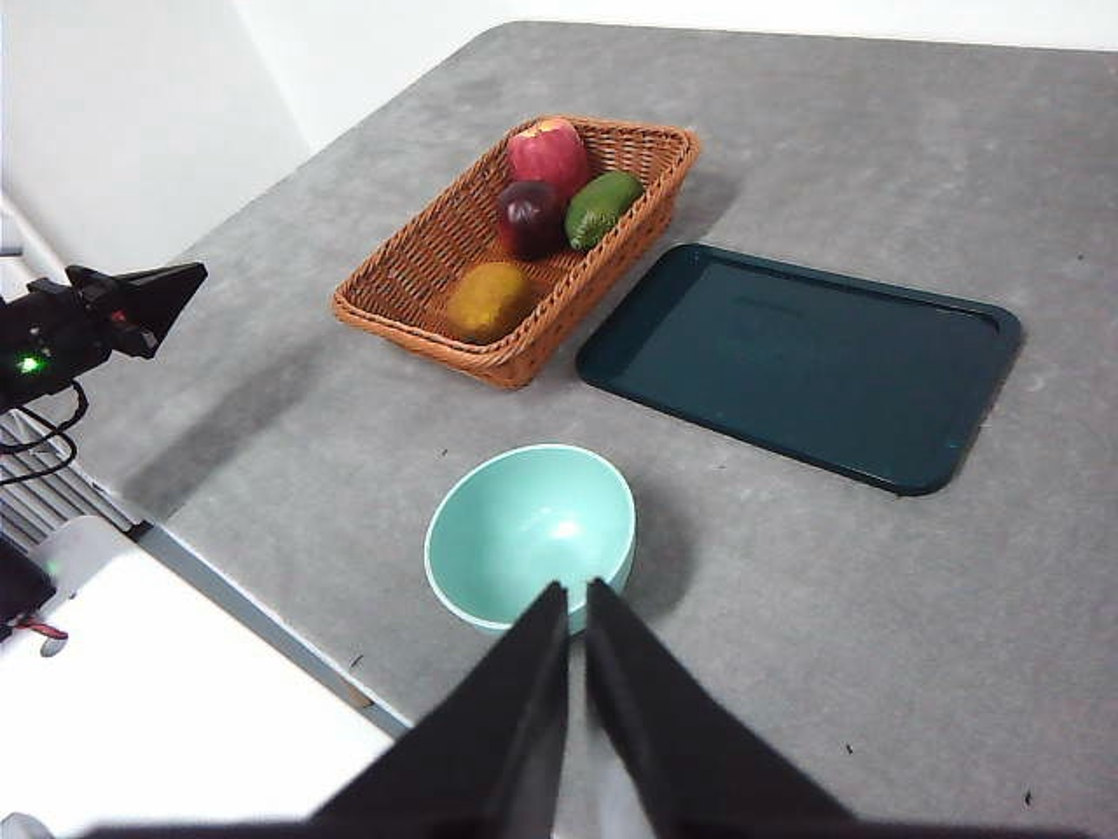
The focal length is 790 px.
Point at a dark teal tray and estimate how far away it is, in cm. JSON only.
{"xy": [867, 380], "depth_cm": 50.7}
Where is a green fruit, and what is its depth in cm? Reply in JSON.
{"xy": [596, 208], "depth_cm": 61.8}
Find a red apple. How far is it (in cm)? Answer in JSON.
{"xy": [545, 152], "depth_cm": 66.6}
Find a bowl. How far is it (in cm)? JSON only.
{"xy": [542, 514], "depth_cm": 47.6}
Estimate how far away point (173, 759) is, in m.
0.452
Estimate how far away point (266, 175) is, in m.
1.570
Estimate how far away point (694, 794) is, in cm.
6.9
